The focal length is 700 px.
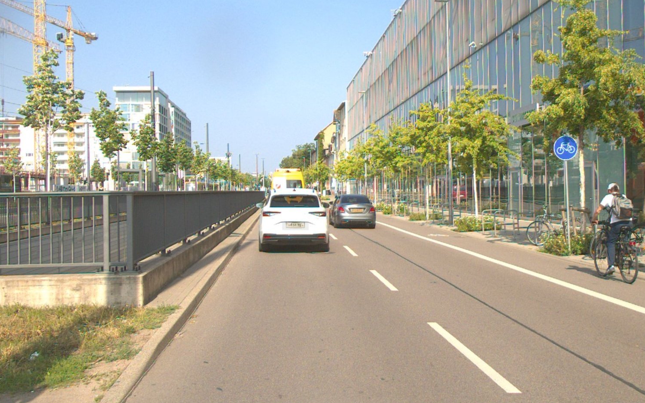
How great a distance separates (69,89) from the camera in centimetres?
2709

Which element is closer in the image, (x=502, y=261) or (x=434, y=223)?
(x=502, y=261)

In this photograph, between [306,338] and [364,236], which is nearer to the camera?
[306,338]

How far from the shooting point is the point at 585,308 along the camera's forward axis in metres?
10.2

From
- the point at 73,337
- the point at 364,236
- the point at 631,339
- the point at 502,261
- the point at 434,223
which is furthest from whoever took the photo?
the point at 434,223

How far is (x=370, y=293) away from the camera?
11641mm

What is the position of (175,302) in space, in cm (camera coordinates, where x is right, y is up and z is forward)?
(-201, -132, 968)

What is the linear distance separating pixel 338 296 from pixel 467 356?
14.1 feet

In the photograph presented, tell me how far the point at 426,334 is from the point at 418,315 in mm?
1376

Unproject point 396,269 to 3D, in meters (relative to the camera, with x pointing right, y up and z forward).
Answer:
(1.63, -1.41, 15.29)

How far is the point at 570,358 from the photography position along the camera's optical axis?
693cm

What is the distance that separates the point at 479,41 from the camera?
130ft

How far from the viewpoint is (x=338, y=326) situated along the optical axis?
28.4 ft

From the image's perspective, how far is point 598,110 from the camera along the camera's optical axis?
17.4 meters

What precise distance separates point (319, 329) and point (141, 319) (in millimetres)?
2111

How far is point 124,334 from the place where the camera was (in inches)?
287

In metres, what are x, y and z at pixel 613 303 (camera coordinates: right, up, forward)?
(4.46, -1.50, 10.59)

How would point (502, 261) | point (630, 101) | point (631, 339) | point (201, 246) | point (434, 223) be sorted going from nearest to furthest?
point (631, 339)
point (201, 246)
point (502, 261)
point (630, 101)
point (434, 223)

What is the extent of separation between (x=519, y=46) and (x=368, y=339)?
28.2 metres

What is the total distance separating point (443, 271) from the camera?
14.8 meters

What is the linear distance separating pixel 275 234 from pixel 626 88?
31.9 ft

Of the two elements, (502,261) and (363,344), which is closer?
(363,344)

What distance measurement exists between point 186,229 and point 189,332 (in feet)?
18.9
